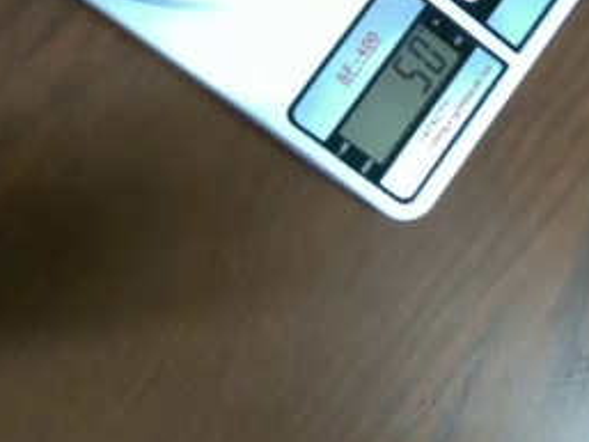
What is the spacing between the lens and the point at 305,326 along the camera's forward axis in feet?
0.946

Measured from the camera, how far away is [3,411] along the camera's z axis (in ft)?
0.965

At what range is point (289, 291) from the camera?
0.290m

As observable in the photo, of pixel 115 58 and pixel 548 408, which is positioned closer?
pixel 548 408

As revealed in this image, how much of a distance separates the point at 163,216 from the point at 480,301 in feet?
0.408

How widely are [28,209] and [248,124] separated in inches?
3.38

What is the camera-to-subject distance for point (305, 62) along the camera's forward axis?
27.8 cm

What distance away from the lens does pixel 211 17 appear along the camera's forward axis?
28.2cm

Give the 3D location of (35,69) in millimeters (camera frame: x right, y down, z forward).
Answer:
(-93, -55, 309)

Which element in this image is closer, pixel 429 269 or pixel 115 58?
pixel 429 269

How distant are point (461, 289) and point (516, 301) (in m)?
0.022

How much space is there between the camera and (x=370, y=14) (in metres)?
0.279

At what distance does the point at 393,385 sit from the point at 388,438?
20 mm

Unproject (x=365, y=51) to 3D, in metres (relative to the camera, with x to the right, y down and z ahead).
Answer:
(0.027, -0.062, 0.278)

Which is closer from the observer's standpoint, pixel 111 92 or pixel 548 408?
pixel 548 408

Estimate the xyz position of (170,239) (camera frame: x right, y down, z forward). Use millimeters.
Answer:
(-44, 7, 297)

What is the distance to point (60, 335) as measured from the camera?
0.971 ft

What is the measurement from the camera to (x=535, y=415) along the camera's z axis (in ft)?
0.906

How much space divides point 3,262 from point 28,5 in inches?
3.81

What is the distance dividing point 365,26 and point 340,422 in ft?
0.486

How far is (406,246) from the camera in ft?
0.947
